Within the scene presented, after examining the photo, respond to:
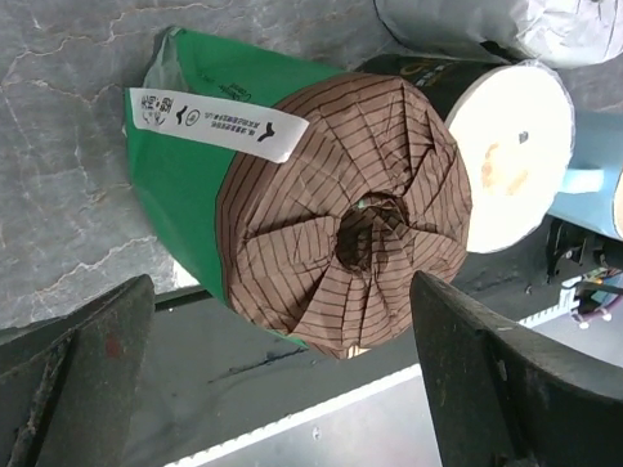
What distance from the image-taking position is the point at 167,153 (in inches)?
8.30

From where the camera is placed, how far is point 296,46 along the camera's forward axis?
293mm

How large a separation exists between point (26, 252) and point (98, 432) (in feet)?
0.585

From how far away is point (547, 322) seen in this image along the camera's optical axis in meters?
0.543

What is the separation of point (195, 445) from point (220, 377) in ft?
0.174

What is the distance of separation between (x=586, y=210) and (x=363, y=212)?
19.7 cm

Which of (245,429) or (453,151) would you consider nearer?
(453,151)

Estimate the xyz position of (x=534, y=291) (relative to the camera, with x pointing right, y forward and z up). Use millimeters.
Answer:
(220, 510, -57)

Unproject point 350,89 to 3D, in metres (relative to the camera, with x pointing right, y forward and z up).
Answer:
(0.014, 0.186, 0.053)

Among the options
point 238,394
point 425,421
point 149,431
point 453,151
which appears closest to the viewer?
point 453,151

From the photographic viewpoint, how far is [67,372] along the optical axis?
0.091 meters

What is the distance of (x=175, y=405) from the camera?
12.76 inches

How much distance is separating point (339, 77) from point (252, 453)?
294mm

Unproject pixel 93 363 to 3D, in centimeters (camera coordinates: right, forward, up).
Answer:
(-4.5, 10.2, -2.7)

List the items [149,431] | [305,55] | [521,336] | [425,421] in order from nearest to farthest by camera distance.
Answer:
[521,336]
[305,55]
[149,431]
[425,421]

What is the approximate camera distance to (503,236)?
0.928 ft

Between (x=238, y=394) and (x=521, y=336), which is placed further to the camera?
(x=238, y=394)

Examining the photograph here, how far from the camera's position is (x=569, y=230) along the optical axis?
19.42 inches

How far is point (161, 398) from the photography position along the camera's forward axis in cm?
31.6

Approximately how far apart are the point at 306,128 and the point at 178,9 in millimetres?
125

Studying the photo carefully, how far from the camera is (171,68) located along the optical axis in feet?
0.787

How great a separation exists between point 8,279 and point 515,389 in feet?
0.823

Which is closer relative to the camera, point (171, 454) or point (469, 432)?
point (469, 432)
